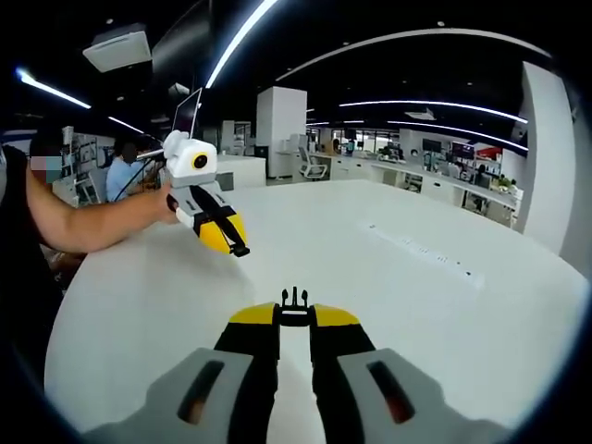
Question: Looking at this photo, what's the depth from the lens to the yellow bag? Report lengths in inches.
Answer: The camera can't see the yellow bag from here.

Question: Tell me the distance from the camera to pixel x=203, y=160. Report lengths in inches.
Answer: 10 inches

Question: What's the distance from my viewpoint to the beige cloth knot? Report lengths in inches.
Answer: This photo doesn't show any beige cloth knot.

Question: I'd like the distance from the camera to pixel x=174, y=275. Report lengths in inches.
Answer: 9 inches

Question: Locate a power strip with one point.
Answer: x=421, y=252

